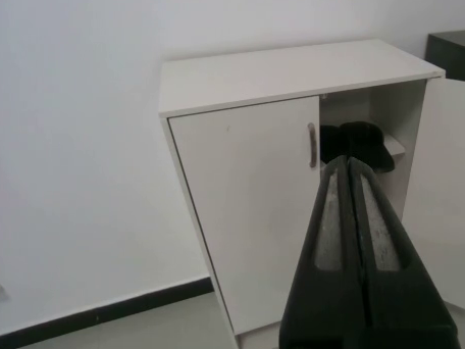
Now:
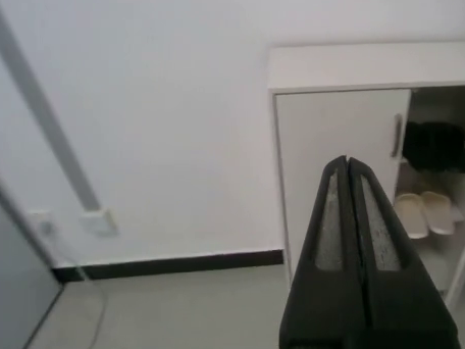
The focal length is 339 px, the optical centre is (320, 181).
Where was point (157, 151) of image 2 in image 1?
[42, 193]
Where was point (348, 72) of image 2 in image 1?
[249, 84]
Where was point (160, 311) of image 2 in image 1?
out of view
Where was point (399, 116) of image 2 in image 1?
[311, 125]
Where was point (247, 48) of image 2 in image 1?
[134, 65]
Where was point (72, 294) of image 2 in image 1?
out of view
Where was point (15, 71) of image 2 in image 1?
out of view
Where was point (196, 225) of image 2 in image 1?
[109, 268]
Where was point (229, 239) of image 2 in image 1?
[153, 276]
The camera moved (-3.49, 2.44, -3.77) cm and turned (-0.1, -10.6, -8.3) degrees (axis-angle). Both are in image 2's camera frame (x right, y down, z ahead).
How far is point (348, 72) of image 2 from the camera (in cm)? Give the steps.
Same point in image 1: (249, 84)
Lens distortion: small
Without the rotation = (249, 84) rotated by (0.1, 10.6, 8.3) degrees = (327, 80)
Parallax in x = 327 - 348 = -21 px
Pixels from centre = 327 - 320 = 7 px
Depth = (focal length × move right - pixels from centre × move ahead) / parallax = (339 × (-3.49) - 7 × (-3.77)) / (-21) = (-1183.11 - (-26.39)) / (-21) = -1156.72 / (-21) = 55.1 cm
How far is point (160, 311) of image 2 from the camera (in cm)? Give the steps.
Same point in image 1: out of view, so can't triangulate
Depth by eye ≈ 95.7 cm
